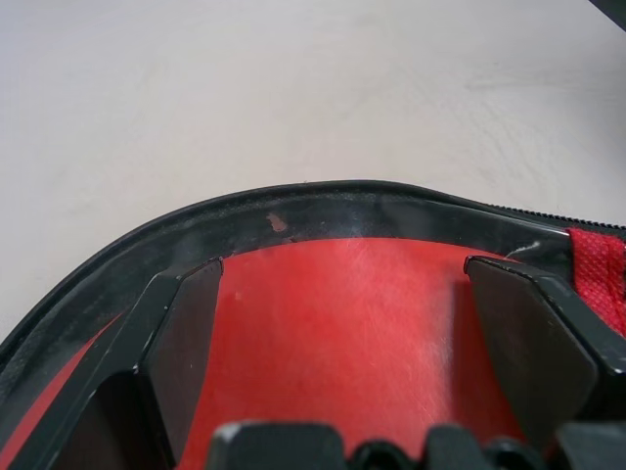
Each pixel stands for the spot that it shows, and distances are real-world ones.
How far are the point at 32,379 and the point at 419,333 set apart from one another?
0.106 m

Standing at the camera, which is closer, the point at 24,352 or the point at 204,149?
the point at 24,352

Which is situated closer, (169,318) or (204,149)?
(169,318)

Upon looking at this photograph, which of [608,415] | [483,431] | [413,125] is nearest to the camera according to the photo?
[608,415]

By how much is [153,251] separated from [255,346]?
49 mm

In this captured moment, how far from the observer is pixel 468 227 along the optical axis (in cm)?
11.7

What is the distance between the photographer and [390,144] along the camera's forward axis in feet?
0.534

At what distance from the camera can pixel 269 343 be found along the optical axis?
0.102 m

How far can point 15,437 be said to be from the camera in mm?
95

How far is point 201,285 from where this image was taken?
9.2cm

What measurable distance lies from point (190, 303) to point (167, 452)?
27 mm

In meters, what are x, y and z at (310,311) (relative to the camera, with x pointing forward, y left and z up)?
(0.106, 0.001, -0.020)

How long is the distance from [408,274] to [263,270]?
0.138 ft

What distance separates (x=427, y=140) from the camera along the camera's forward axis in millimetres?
162

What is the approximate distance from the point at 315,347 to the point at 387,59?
0.540ft

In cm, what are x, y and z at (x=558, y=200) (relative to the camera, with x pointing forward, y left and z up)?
(13.2, -8.5, 1.3)

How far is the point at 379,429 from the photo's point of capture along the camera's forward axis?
0.089 meters

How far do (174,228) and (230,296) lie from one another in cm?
3.4

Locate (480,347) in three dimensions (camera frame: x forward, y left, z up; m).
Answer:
(0.095, -0.042, -0.027)

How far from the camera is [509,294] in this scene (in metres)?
0.084

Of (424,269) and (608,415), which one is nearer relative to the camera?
(608,415)

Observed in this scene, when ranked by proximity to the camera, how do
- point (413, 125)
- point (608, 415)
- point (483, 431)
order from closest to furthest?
point (608, 415) < point (483, 431) < point (413, 125)

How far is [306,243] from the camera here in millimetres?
120
